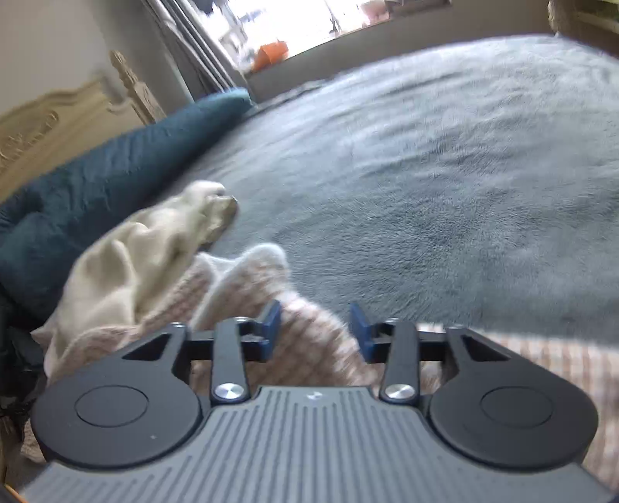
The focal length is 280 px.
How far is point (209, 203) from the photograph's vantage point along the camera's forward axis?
0.467 metres

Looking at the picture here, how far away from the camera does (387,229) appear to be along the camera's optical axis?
27.8cm

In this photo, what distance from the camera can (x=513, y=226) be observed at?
0.205 m

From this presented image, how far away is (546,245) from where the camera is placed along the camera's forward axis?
17.7 cm

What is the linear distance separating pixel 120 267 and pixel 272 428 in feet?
1.400

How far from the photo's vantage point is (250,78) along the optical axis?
162.3 cm

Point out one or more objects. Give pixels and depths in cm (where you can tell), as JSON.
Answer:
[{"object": "coat", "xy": [270, 271]}, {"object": "grey fleece bed cover", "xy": [425, 174], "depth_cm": 30.8}, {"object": "carved cream headboard", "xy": [58, 115]}, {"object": "teal blanket roll", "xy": [115, 163], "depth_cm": 75.6}]

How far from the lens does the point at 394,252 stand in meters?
0.254

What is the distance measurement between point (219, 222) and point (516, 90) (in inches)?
22.02

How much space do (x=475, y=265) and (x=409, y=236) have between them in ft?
0.236

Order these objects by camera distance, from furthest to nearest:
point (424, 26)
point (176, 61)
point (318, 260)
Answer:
1. point (176, 61)
2. point (424, 26)
3. point (318, 260)

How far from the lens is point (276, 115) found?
861mm

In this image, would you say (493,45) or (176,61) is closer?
(493,45)

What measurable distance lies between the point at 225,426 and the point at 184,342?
0.039 m

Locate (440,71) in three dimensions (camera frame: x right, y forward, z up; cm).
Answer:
(30.7, 54.8, 41.6)

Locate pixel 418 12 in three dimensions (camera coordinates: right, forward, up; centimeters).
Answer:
(57.4, 109.9, 126.2)

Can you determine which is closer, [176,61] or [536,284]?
[536,284]

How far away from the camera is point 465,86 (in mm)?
435
